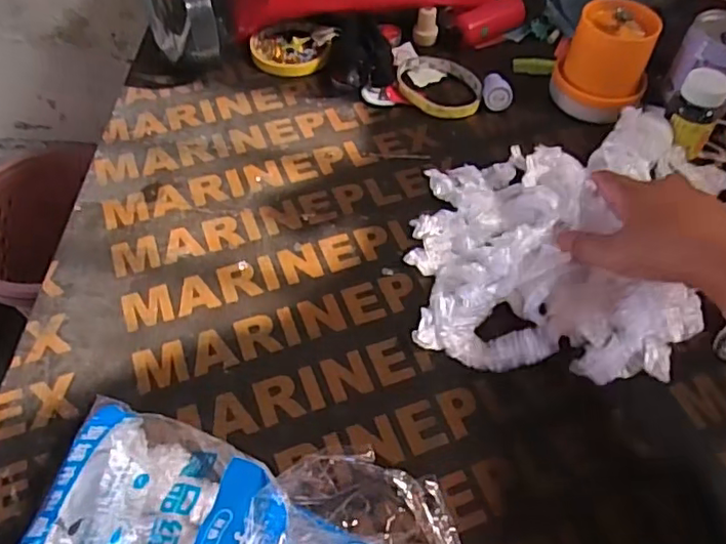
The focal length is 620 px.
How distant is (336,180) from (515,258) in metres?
0.181

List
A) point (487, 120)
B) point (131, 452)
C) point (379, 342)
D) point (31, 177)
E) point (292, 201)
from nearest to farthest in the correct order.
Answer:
point (131, 452)
point (379, 342)
point (292, 201)
point (487, 120)
point (31, 177)

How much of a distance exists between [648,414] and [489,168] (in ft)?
0.775

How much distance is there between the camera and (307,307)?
0.451m

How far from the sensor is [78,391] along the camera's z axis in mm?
412

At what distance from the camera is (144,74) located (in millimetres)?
614

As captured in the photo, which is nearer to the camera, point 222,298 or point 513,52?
point 222,298

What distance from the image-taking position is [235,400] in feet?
1.343

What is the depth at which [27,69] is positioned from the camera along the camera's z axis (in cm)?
85.7

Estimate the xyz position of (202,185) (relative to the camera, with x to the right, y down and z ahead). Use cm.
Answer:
(-13.6, -7.3, 52.3)

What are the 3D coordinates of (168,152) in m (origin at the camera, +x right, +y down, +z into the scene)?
(-0.171, -0.106, 0.546)

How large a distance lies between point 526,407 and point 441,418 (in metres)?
0.057

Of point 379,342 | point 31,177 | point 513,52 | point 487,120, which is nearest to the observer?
point 379,342

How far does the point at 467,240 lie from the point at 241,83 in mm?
288

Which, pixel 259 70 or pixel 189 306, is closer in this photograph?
pixel 189 306

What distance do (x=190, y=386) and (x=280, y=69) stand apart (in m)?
0.346

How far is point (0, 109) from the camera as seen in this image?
916 mm

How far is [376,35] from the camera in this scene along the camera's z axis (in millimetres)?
603

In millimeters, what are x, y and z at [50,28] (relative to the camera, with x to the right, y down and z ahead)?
(-408, -319, 806)

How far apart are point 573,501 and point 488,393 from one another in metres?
0.082

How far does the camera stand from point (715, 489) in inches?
14.99

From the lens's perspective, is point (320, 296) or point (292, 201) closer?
point (320, 296)

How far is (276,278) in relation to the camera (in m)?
0.466
